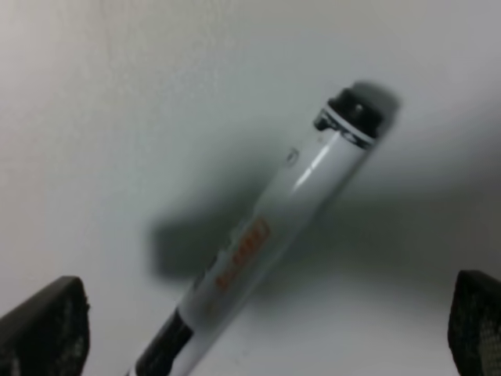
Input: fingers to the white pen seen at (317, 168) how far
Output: The white pen sits 3.9 cm from the gripper's fingertips.
